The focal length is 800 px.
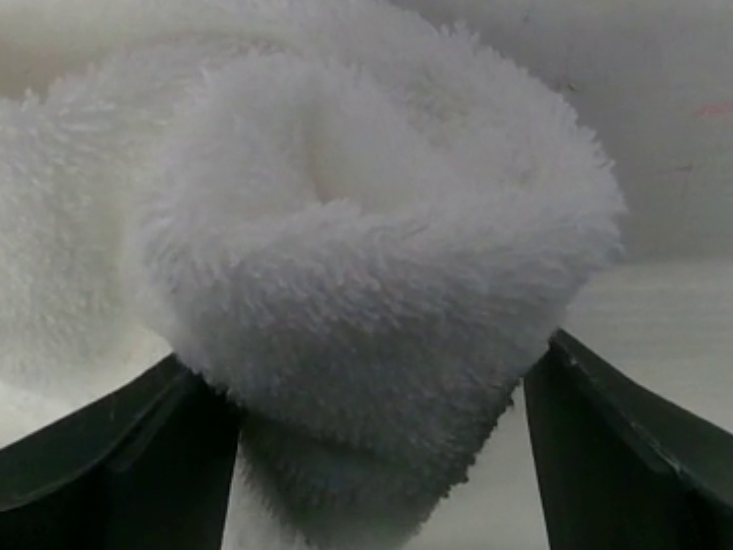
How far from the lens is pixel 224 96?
0.117 m

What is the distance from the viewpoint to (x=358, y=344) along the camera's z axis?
0.363ft

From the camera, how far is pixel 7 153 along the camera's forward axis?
12.1 cm

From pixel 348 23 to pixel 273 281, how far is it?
0.156 ft

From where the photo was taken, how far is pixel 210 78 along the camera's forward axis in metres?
0.121

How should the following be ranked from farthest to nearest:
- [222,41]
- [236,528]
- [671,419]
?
1. [236,528]
2. [222,41]
3. [671,419]

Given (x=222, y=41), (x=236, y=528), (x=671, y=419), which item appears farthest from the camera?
(x=236, y=528)

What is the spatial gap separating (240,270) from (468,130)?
4.3 centimetres

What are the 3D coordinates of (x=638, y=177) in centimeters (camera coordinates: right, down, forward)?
(5.0, -1.8, 14.4)

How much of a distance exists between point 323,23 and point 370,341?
0.053 m

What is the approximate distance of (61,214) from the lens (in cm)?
12.6

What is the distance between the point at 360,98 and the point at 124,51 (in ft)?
0.131

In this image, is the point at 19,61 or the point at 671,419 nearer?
the point at 671,419

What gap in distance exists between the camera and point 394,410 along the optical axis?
0.119 m

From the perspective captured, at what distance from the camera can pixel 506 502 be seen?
220mm

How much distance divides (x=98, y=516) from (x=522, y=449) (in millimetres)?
143

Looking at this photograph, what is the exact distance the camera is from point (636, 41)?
5.02 inches

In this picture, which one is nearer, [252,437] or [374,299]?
[374,299]

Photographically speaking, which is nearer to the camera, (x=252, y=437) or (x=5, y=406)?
(x=252, y=437)

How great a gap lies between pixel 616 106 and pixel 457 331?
54 millimetres

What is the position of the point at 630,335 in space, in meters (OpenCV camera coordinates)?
(0.057, 0.013, 0.170)

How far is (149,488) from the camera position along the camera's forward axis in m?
0.092

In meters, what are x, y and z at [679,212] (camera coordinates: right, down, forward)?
(0.058, -0.012, 0.147)
